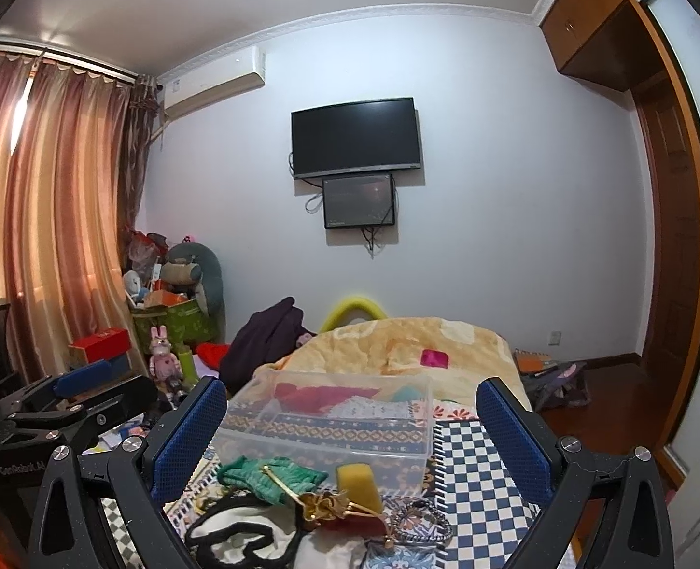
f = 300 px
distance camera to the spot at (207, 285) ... 1.8 meters
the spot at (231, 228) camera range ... 1.8 meters
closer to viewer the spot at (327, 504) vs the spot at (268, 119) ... The spot at (327, 504)
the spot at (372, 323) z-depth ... 1.0 meters
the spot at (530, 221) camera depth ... 1.5 meters
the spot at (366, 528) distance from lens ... 0.2 meters
